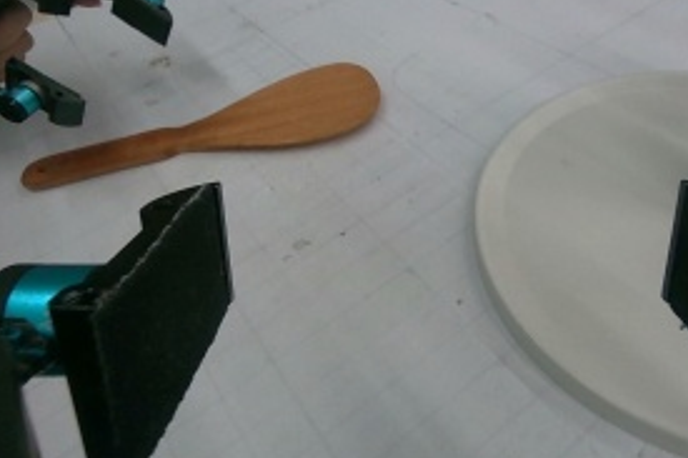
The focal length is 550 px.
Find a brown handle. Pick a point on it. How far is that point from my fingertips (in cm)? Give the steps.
Where the fingertips would meet: at (433, 220), depth ≈ 11.2 cm
Brown handle: at (148, 146), depth ≈ 32.9 cm
Ahead = object depth - fingertip depth = 32.9 - 11.2 = 21.7 cm
Right of the fingertips ≈ -15.5 cm
Down from the fingertips ≈ -3.2 cm
Straight-line distance = √(ahead² + right² + down²) = √(21.7² + (-15.5)² + (-3.2)²) = 26.9 cm
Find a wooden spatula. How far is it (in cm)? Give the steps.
Location: (311, 108)
Edges: (24, 178), (376, 90)
Span in pixels = √((376 - 24)² + (178 - 90)²) = 363 px
Physical span ≈ 22.0 cm
Distance = focal length × physical span / span in pixels = 550 × 22.0 / 363 = 33.3 cm
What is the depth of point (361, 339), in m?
0.226
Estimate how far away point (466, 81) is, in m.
0.344
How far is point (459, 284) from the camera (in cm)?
23.8
